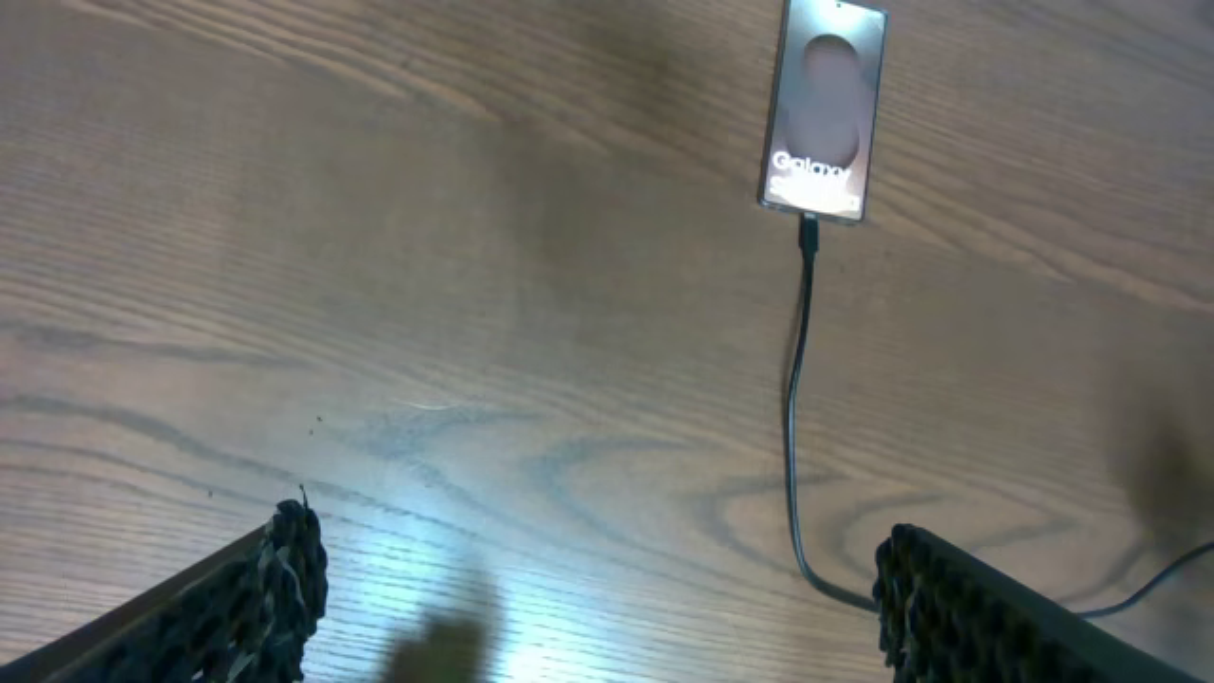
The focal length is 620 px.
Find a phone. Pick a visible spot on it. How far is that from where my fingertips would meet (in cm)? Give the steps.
Where the fingertips would meet: pixel (605, 560), depth ≈ 9.5 cm
Phone: pixel (831, 40), depth ≈ 44.0 cm
Forward = object depth - fingertip depth = 44.0 - 9.5 = 34.5 cm
Right of the fingertips ≈ 15.9 cm
Down from the fingertips ≈ -25.0 cm
Distance = sqrt(forward^2 + right^2 + down^2) = sqrt(34.5^2 + 15.9^2 + (-25.0)^2) = 45.5 cm
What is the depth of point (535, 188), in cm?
40.7
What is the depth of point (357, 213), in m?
0.39
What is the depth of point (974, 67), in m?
0.47
